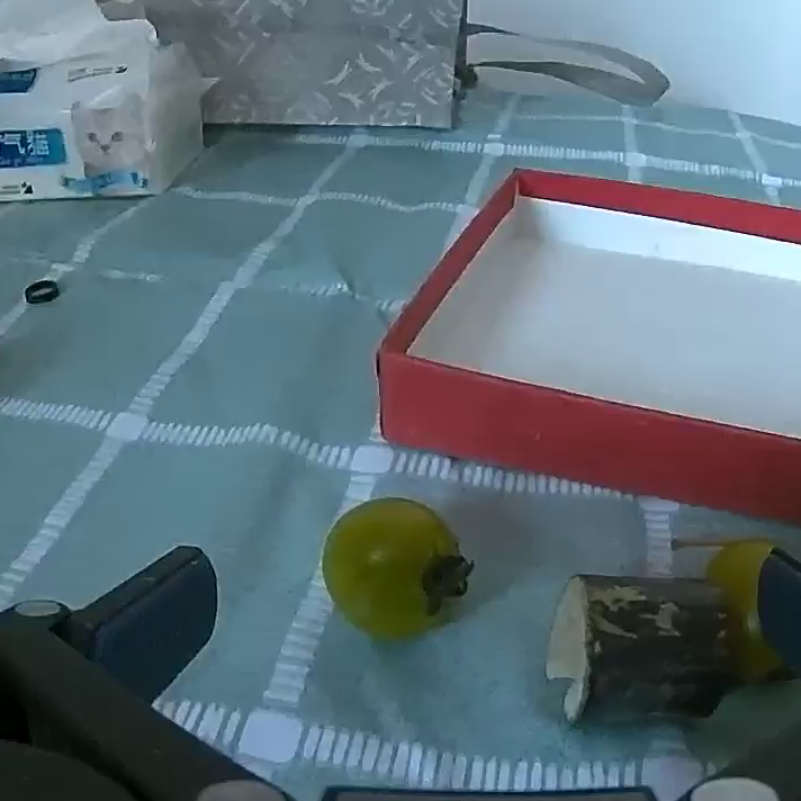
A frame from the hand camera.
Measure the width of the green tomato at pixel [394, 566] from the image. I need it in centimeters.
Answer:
3 centimeters.
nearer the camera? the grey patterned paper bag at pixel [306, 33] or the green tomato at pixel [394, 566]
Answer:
The green tomato.
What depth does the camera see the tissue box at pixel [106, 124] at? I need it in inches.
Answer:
16 inches.
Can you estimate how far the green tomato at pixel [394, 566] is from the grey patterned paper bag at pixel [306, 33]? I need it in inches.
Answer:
17 inches.
